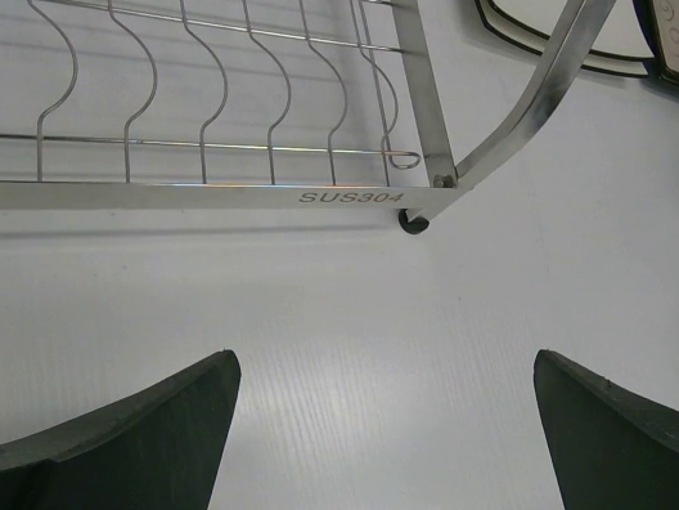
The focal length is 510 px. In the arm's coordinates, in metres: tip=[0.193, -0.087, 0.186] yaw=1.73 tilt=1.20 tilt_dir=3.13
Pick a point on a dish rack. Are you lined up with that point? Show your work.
Dish rack: at (139, 124)
Going straight down, the gripper lands at: (266, 404)
Gap right in the picture ≈ -0.092 m
Gap up in the picture ≈ 0.168 m
Picture right, in the arm's axes = (cos(yaw), sin(yaw)) = (cos(1.73), sin(1.73)) = (-0.159, 0.987)
Picture up, in the arm's axes = (-sin(yaw), cos(yaw)) = (-0.987, -0.159)
Move = gap right × picture right + gap up × picture up = -0.092 × (-0.159, 0.987) + 0.168 × (-0.987, -0.159) = (-0.151, -0.118) m
New position = tip + move = (0.193, -0.087) + (-0.151, -0.118) = (0.042, -0.205) m
Length of the move = √((-0.151)² + (-0.118)²) = 0.192 m
Lined up (within 0.02 m)? 0.192 ≥ 0.02, so no
